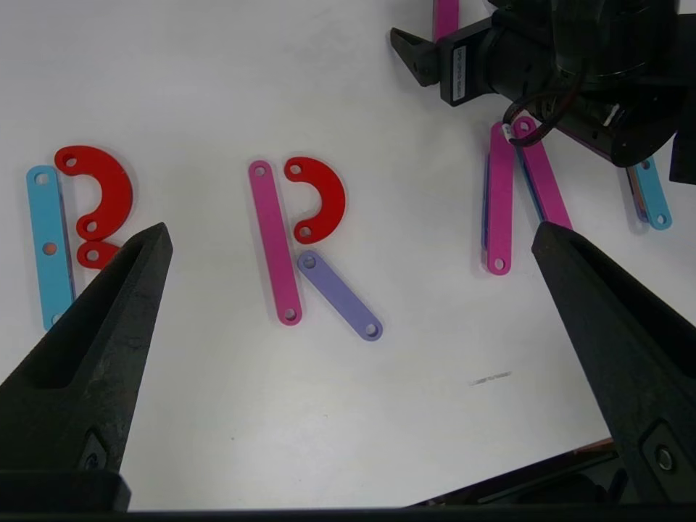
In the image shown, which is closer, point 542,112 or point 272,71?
point 542,112

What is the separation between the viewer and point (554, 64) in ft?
0.949

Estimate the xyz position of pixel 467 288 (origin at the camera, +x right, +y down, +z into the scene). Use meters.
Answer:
(0.097, 0.023, 0.389)

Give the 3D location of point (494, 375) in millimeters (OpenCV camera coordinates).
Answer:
(117, 93, 385)

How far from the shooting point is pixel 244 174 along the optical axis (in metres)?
0.362

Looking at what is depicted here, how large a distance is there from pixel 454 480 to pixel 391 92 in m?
0.317

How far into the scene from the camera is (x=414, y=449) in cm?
36.4

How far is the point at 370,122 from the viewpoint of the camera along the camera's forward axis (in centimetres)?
38.9

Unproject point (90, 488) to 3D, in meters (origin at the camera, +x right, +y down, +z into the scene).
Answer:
(-0.034, 0.030, 0.059)

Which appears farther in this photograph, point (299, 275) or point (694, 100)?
point (299, 275)

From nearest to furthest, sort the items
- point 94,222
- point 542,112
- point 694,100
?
point 694,100, point 542,112, point 94,222

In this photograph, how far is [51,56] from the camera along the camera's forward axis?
0.341 m

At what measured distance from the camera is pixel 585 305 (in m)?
0.105

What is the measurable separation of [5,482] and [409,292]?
0.334 meters

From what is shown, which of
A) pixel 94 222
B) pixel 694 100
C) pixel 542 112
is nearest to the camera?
pixel 694 100

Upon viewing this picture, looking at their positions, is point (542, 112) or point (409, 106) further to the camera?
point (409, 106)

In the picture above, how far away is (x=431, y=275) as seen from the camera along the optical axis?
1.259 feet

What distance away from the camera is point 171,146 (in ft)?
1.156

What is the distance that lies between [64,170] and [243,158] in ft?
0.431

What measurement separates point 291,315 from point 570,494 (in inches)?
10.55

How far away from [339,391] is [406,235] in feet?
0.439

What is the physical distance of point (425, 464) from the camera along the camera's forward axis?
364 mm

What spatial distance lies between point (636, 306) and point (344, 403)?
0.285 meters
